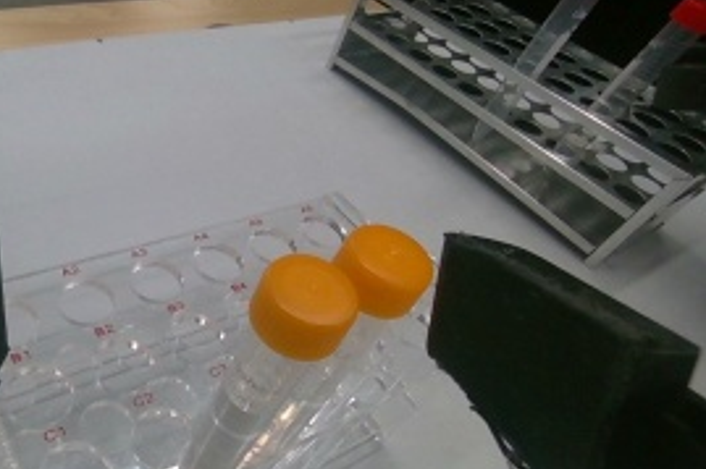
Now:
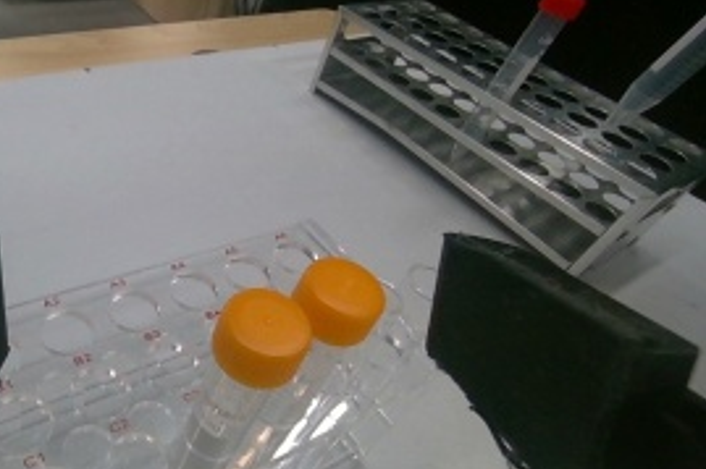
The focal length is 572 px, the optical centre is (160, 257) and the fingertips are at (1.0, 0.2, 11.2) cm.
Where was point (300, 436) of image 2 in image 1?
[326, 415]
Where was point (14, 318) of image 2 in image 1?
[31, 289]
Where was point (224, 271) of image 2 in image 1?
[249, 243]
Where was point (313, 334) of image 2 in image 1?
[359, 303]
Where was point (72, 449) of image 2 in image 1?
[88, 425]
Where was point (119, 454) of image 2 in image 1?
[141, 429]
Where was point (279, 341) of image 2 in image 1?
[324, 310]
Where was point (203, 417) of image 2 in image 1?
[233, 392]
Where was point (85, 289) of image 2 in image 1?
[105, 258]
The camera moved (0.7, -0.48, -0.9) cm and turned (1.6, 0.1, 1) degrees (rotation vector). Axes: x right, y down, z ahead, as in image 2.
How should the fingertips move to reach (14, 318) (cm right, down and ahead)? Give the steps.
In image 1: (31, 289)
Lens distortion: small
With the camera's turn undone = (31, 289) rotated by (-1.6, -0.1, -1) degrees = (30, 307)
Shift in x = 30 - 14 = 16 px
Pixels from centre = 30 - 160 = -130 px
Depth = (focal length · move right - pixels from centre · move ahead) / shift = (572 · 0.7 - (-130) · (-0.9)) / 16 = (400.4 - 117) / 16 = 283.4 / 16 = 17.7 cm
Right of the camera = (x - centre x) · depth / focal length = (14 - 160) · 17.7 / 572 = -4.5 cm
Down from the camera = (y - centre y) · depth / focal length = (318 - 257) · 17.7 / 572 = 1.9 cm
From the fingertips = (right, down, depth) - fingertips = (-4.5, 1.9, 17.7) - (1.0, 0.2, 11.2) = (-5.5, 1.7, 6.5) cm
Between the fingers? no
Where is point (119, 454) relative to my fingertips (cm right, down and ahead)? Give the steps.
In image 1: (141, 429)
Lens distortion: small
With the camera's turn undone = (141, 429) rotated by (-1.6, -0.1, -1) degrees = (143, 447)
Shift in x = 143 - 119 = 24 px
Pixels from centre = 143 - 160 = -17 px
Depth = (focal length · move right - pixels from centre · move ahead) / shift = (572 · 0.7 - (-17) · (-0.9)) / 24 = (400.4 - 15.3) / 24 = 385.1 / 24 = 16.0 cm
Right of the camera = (x - centre x) · depth / focal length = (119 - 160) · 16.0 / 572 = -1.1 cm
Down from the camera = (y - centre y) · depth / focal length = (454 - 257) · 16.0 / 572 = 5.5 cm
From the fingertips = (right, down, depth) - fingertips = (-1.1, 5.5, 16.0) - (1.0, 0.2, 11.2) = (-2.1, 5.3, 4.8) cm
Between the fingers? no
